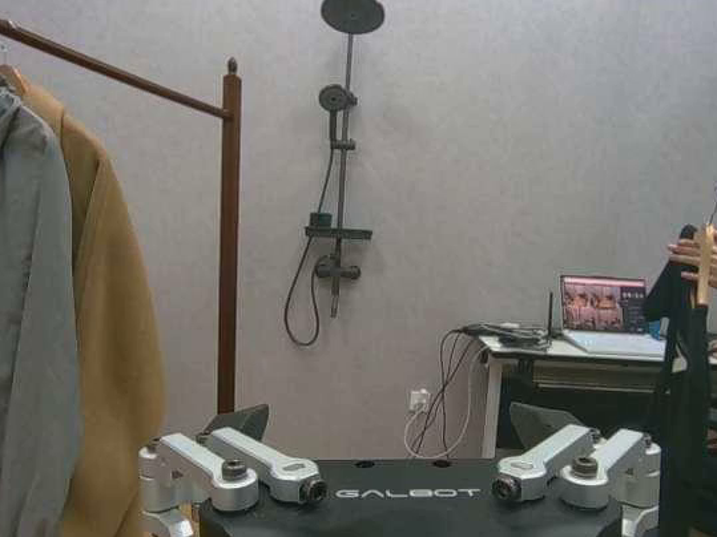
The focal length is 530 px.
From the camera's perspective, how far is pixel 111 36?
2.262 m

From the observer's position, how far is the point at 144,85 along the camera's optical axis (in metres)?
1.124

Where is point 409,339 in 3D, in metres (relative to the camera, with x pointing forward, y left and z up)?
(2.296, -0.223, -0.314)

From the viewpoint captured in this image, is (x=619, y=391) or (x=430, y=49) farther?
(x=430, y=49)

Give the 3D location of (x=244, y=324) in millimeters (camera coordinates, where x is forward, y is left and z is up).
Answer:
(2306, 502, -250)

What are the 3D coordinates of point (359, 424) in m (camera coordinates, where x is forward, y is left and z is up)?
(2.321, -0.007, -0.701)

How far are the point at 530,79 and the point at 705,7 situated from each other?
30.37 inches

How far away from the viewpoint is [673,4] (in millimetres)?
2193

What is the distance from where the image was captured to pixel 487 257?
7.450 feet

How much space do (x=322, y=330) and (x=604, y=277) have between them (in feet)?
3.914

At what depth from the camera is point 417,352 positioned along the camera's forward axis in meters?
2.299

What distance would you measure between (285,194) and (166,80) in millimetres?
682

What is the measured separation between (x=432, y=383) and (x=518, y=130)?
3.768 feet

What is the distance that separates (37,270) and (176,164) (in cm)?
166.7

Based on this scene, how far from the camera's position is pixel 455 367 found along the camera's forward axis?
2287 mm

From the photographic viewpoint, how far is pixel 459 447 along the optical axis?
229.1cm

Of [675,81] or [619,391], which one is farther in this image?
[675,81]

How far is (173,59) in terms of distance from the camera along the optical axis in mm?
2260

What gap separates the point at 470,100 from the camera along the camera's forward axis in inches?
88.20

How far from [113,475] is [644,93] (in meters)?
2.382
